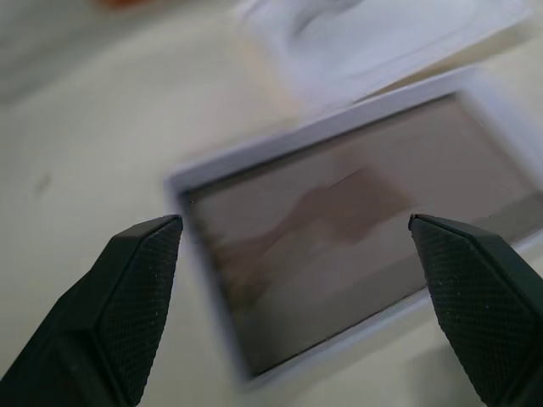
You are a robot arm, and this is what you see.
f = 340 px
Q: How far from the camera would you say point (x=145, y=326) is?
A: Looks like 7.3 cm.
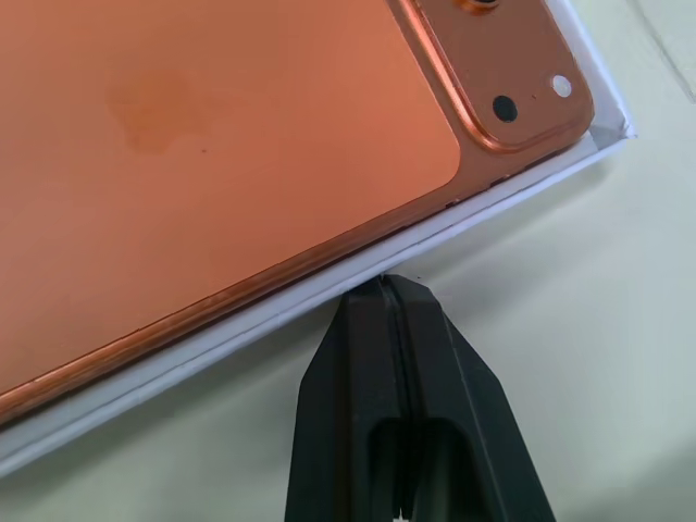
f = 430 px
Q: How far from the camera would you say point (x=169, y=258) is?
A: Looks like 7.5 cm.
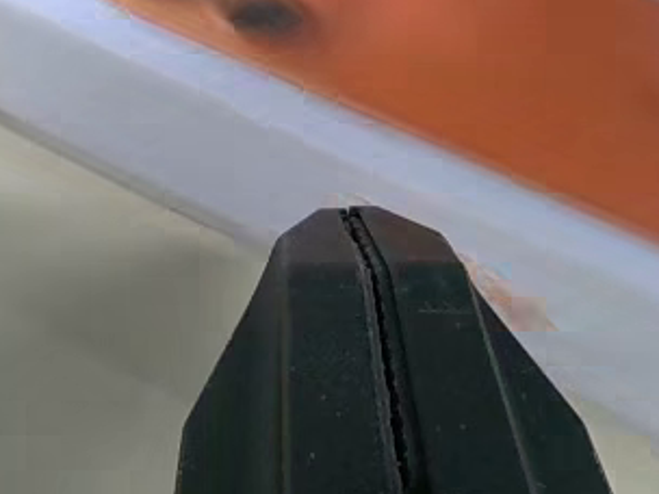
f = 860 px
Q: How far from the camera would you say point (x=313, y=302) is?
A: Looks like 7.1 cm.
